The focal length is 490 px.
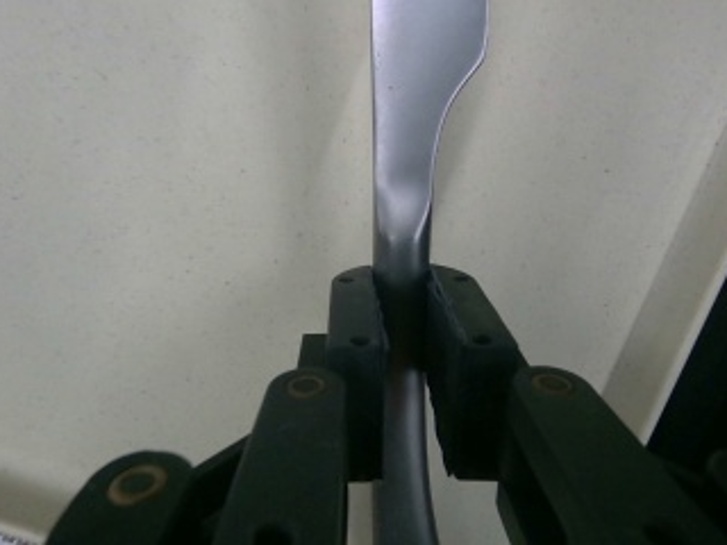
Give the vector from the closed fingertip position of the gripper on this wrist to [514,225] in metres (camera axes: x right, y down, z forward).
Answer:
(0.034, -0.021, 0.025)

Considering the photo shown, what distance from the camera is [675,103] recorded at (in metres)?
0.139

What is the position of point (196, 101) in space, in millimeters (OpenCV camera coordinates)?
(-43, -44, 127)

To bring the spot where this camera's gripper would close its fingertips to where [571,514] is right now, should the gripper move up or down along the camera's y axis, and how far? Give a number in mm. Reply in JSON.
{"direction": "down", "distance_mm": 18}

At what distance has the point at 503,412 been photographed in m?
0.077

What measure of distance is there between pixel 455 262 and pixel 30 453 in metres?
0.127

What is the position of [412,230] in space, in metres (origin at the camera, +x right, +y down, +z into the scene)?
(0.009, -0.008, 0.096)

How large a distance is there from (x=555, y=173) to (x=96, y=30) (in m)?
0.126

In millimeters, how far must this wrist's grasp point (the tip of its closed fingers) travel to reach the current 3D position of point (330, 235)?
33

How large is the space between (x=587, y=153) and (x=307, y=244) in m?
0.082

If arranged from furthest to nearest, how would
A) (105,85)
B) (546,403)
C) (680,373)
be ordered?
(680,373) → (105,85) → (546,403)

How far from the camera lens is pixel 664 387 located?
0.138m

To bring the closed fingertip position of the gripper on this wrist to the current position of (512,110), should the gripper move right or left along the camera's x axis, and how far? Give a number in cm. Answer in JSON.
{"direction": "right", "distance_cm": 3.2}

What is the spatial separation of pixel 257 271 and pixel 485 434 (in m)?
0.078

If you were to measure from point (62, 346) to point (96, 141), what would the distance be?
0.180ft

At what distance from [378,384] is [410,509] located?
3.6cm

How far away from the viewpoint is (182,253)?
131 millimetres

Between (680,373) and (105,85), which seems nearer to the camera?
(105,85)

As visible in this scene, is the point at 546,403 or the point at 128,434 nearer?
the point at 546,403

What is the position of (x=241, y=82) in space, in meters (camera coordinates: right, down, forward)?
(-0.032, -0.049, 0.127)

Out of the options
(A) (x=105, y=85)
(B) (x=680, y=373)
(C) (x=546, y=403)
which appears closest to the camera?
(C) (x=546, y=403)

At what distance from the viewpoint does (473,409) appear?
78mm

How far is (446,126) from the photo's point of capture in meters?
0.134

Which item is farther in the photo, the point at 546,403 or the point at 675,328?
the point at 675,328

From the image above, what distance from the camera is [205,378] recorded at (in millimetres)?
135

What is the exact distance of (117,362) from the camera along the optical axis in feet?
0.434

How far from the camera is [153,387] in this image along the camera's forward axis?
0.440 ft
